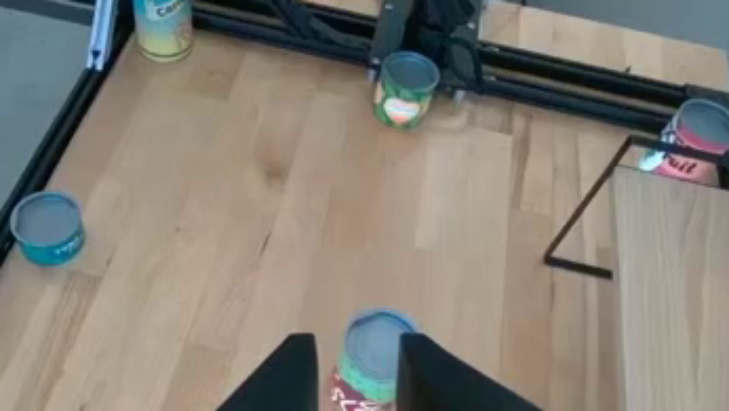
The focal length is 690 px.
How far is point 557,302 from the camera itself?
2.276 ft

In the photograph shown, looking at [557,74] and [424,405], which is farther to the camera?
[557,74]

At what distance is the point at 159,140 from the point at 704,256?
52.7 cm

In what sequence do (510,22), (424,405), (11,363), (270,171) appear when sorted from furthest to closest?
1. (510,22)
2. (270,171)
3. (11,363)
4. (424,405)

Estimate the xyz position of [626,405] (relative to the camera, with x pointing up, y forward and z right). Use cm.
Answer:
(-13.5, 47.0, 17.4)

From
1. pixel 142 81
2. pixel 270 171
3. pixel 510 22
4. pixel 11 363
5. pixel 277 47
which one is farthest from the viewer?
pixel 510 22

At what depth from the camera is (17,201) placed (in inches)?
25.24

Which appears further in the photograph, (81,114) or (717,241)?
(81,114)

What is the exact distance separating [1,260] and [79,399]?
165 millimetres

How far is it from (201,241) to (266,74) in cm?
25.4

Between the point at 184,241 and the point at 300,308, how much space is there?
134 mm

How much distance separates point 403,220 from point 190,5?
0.351 metres

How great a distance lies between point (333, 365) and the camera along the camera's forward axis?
0.606 m

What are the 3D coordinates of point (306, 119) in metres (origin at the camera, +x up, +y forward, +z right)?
(0.098, 0.787, -0.069)

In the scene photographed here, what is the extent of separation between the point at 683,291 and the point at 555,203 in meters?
0.248

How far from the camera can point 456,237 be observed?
0.721 metres

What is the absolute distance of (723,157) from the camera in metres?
0.785

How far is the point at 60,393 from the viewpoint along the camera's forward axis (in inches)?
21.25

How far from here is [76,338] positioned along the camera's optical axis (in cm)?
57.2

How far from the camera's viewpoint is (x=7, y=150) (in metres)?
1.663

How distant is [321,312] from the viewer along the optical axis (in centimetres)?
63.6

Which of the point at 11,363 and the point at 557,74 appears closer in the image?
the point at 11,363

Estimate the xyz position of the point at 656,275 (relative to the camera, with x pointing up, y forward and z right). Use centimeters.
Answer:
(-5.4, 54.4, 21.8)
